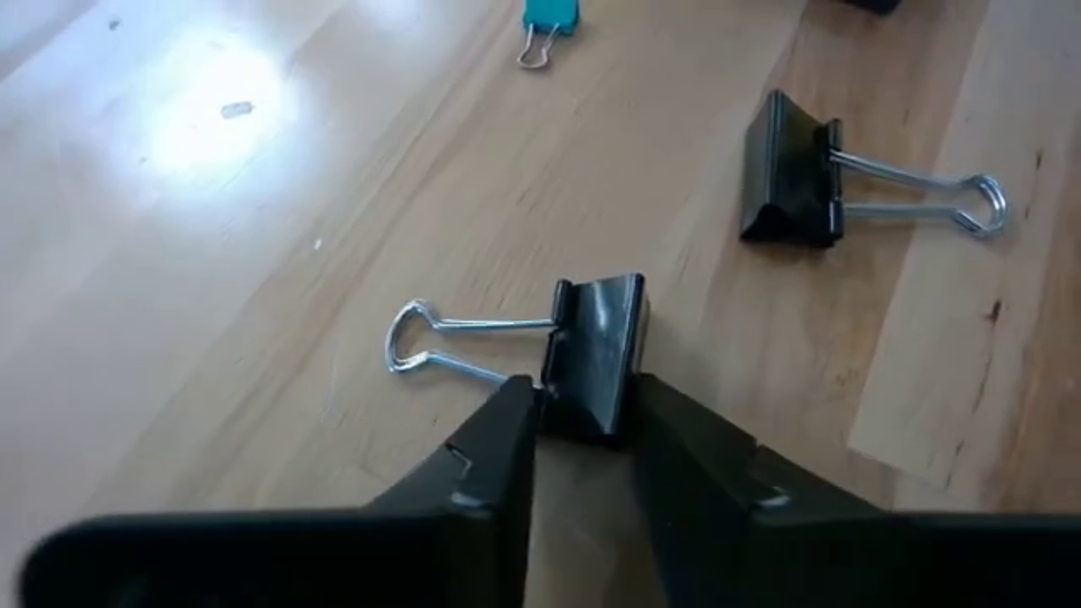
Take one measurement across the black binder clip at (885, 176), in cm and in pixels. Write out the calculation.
Actual size ≈ 5.8 cm
Edges: (745, 163), (1001, 187)
Size in pixels = √((1001 - 745)² + (187 - 163)²) = 257 px
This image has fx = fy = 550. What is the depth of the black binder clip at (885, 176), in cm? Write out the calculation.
Distance = focal length × actual size / size in pixels = 550 × 5.8 / 257 = 12.4 cm
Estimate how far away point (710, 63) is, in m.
0.152
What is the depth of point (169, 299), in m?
0.144
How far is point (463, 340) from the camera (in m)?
0.130
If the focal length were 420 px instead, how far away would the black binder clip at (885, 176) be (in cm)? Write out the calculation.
Distance = focal length × actual size / size in pixels = 420 × 5.8 / 257 = 9.5 cm
